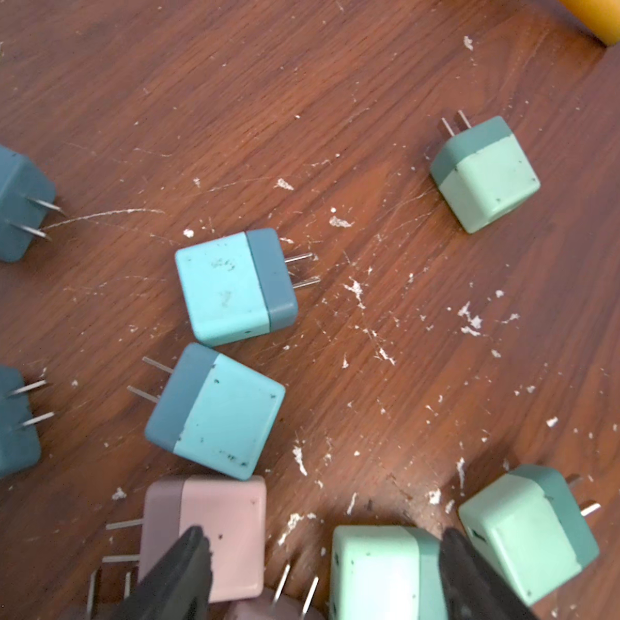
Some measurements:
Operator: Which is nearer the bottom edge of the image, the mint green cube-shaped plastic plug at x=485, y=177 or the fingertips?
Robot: The fingertips
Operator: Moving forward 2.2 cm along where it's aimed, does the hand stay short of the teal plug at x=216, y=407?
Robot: Yes
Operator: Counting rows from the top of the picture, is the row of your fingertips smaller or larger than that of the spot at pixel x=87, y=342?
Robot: Larger
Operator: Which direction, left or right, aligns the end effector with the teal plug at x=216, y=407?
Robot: Left
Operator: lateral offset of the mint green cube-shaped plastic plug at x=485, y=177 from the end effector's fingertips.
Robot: Right by 8.8 cm
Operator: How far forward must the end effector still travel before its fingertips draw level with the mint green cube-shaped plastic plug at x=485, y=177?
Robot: 13.6 cm
